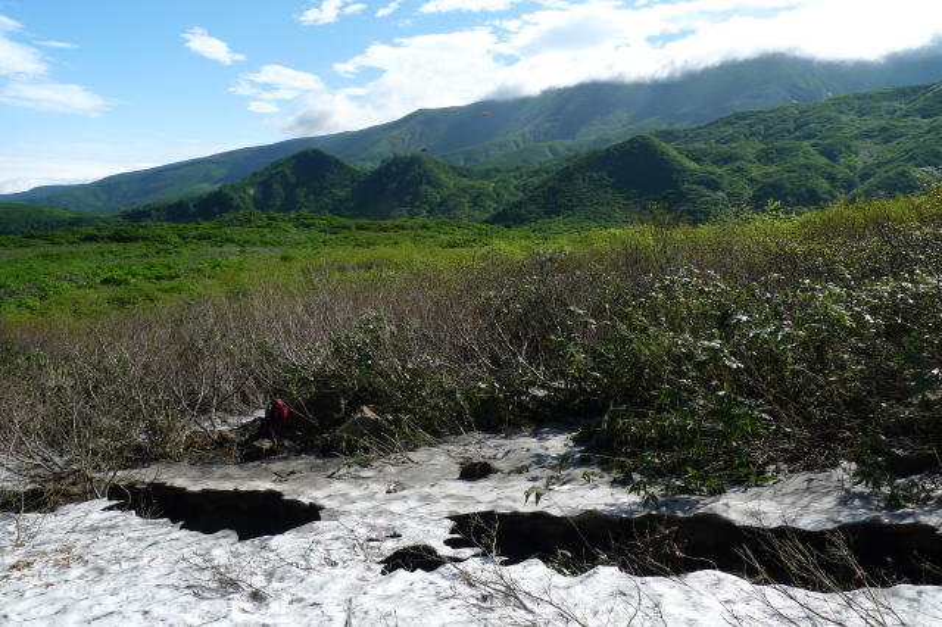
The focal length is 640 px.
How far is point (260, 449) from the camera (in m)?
6.977
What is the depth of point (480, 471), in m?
5.488
